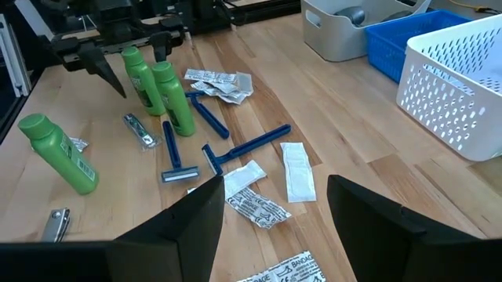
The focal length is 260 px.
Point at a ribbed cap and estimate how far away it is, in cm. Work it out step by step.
Position in the image: (35, 125)
Edges: (26, 116), (46, 135)
Size in pixels = sqrt((46 - 26)^2 + (135 - 116)^2) = 28 px
Physical size: about 2.6 cm
Depth = focal length * physical size / size in pixels = 260 * 2.6 / 28 = 24.1 cm
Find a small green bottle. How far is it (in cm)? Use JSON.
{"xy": [171, 92], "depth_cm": 29.4}
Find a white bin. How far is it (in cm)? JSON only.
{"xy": [335, 38], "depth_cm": 41.9}
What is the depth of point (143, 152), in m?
0.330
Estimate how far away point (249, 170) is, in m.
0.290
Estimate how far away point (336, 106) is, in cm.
36.2
